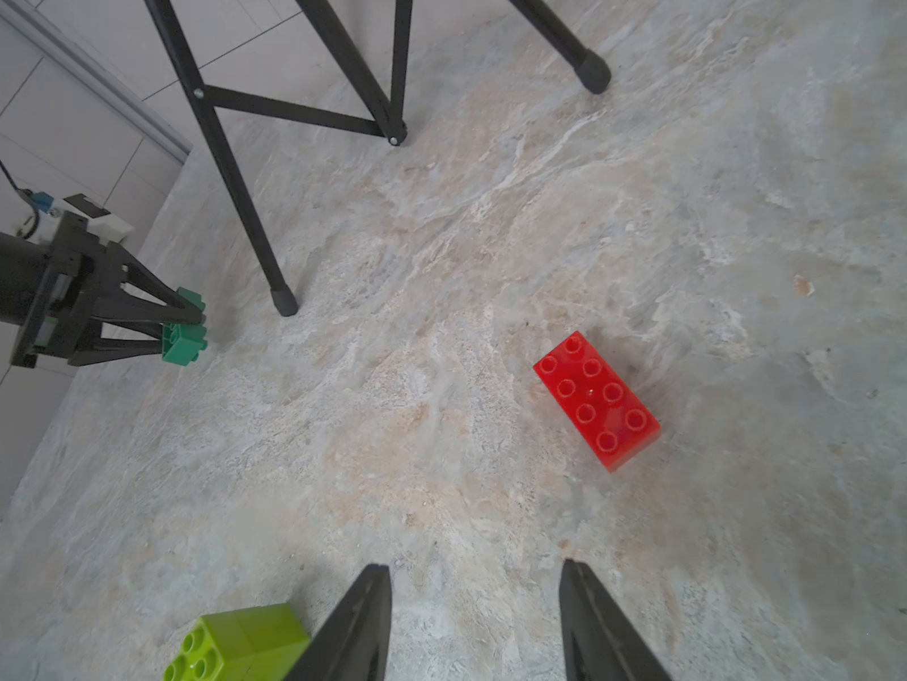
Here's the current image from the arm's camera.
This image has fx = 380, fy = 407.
Query: left or right to line up w/ the glossy red brick?
Result: right
Query: How far forward is the glossy red brick, measured from the fingertips along where the gripper points?
Result: approx. 101 millimeters
